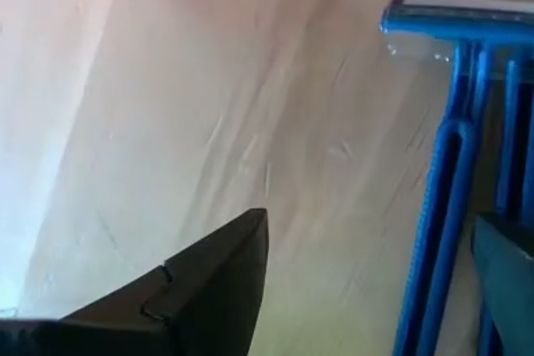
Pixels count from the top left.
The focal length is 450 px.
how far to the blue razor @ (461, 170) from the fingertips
About 1.1 in from the blue razor @ (461, 170).
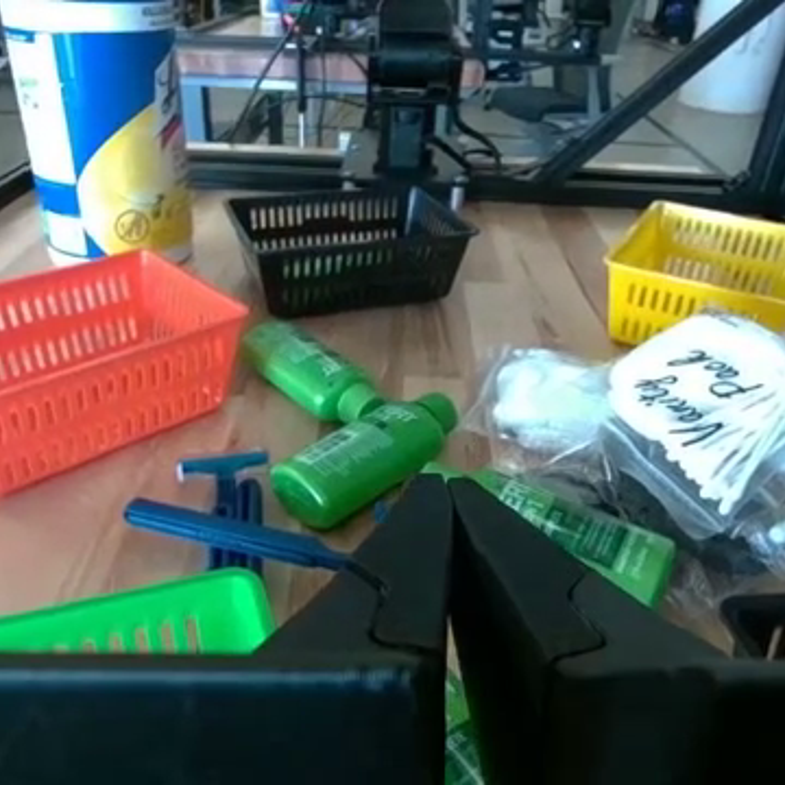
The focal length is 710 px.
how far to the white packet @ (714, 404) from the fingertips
About 9.3 in from the white packet @ (714, 404).
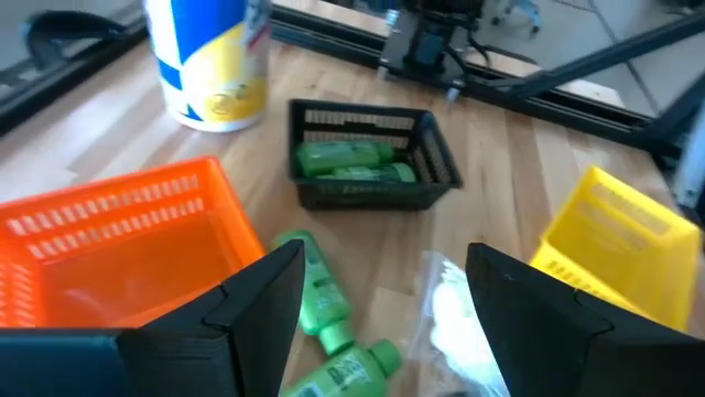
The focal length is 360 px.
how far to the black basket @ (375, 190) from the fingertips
About 8.5 in from the black basket @ (375, 190).
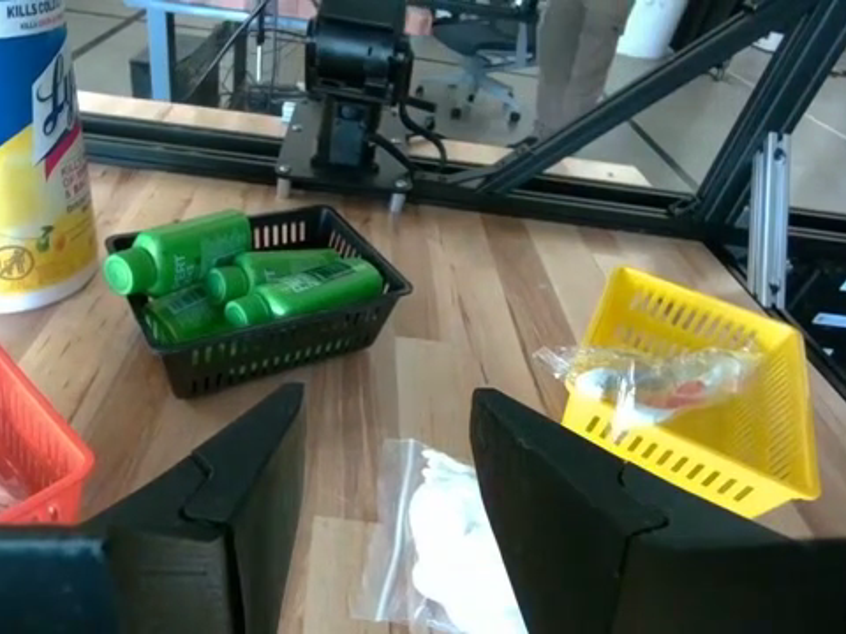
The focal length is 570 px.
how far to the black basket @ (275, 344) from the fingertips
About 8.4 in from the black basket @ (275, 344).
